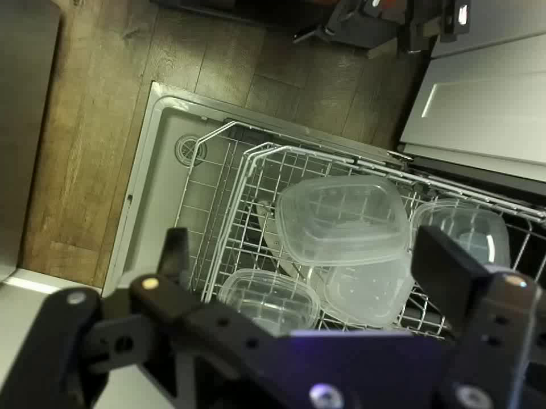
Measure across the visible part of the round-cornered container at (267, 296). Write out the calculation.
Actual size ≈ 16.1 cm
Opposite edges: (232, 274), (313, 323)
Apparent size = √((313 − 232)² + (323 − 274)²) = 95 px
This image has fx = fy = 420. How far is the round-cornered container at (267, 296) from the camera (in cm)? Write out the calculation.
Depth = focal length × actual size / apparent size = 420 × 16.1 / 95 = 71.2 cm
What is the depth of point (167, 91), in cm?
104.3
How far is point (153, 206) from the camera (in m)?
1.122
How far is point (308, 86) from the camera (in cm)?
122.2
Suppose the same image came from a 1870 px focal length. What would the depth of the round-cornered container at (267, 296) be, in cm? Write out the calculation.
Depth = focal length × actual size / apparent size = 1870 × 16.1 / 95 = 316.9 cm
